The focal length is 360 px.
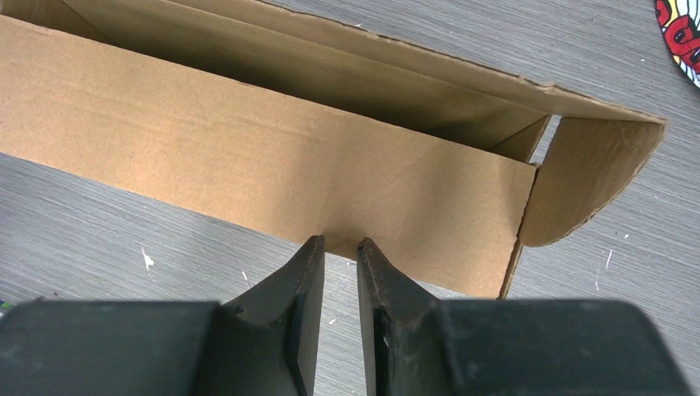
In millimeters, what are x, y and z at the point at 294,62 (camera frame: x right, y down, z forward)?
(-24, -65, 164)

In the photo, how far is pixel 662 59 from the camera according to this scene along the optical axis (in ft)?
0.99

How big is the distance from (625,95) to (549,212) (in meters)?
0.26

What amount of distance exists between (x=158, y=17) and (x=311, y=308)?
15.1cm

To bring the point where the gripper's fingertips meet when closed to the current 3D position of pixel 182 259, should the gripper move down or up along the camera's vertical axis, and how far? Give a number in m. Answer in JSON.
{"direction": "down", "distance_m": 0.037}

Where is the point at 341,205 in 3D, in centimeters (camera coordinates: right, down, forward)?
(-0.2, 0.1, 15.0)

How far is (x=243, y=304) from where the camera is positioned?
7.8 centimetres

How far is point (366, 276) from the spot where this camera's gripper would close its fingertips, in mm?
48

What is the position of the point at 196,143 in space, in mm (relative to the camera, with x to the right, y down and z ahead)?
(-64, -25, 152)

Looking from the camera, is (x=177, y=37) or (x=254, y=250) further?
(x=254, y=250)

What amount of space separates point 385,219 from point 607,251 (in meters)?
0.28

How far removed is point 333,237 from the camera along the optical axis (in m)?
0.15

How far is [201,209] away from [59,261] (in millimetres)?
309

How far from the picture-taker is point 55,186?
352 mm

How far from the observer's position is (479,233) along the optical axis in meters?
0.15

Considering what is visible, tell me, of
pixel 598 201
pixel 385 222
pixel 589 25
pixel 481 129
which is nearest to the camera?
pixel 598 201

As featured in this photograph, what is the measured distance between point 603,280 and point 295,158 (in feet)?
1.03

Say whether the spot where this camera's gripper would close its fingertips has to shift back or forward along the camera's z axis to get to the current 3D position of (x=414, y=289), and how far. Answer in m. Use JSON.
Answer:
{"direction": "back", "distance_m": 0.060}

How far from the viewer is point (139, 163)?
0.15 meters

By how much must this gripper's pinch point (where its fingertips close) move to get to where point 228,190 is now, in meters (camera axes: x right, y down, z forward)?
(-0.047, -0.023, 0.003)

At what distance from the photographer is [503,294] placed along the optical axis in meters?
0.15

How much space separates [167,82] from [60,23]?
83 millimetres

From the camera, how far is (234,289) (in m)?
0.34

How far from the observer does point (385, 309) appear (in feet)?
0.24

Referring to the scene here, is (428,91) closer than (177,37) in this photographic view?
Yes

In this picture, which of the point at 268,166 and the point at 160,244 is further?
the point at 160,244

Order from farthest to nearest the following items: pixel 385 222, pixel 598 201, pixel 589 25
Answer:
pixel 589 25 → pixel 385 222 → pixel 598 201
